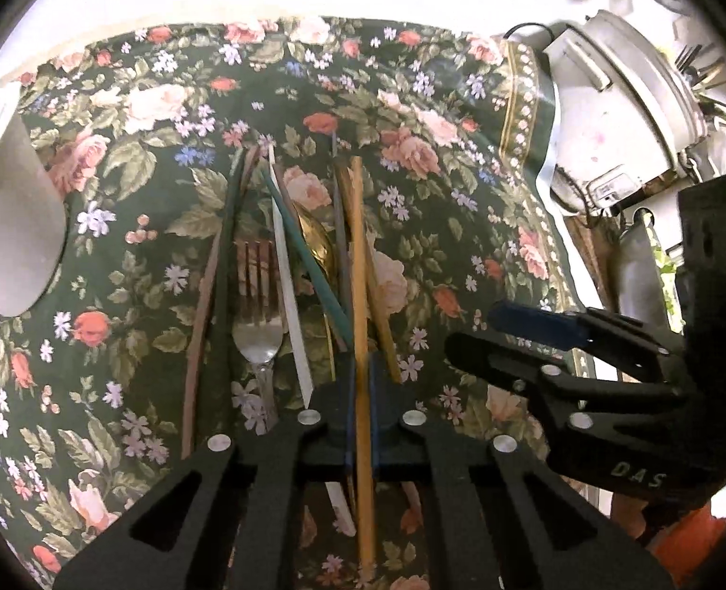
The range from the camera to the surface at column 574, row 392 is 71 millimeters.
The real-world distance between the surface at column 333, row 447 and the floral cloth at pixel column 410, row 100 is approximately 308 millimeters.
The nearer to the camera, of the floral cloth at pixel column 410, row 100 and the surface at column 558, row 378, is the surface at column 558, row 378.
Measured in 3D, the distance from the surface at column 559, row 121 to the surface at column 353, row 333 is 341 millimeters.
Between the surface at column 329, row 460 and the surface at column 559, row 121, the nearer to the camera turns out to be the surface at column 329, row 460.
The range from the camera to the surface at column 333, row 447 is 73 millimeters.
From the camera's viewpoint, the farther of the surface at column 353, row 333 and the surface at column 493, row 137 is the surface at column 493, row 137.
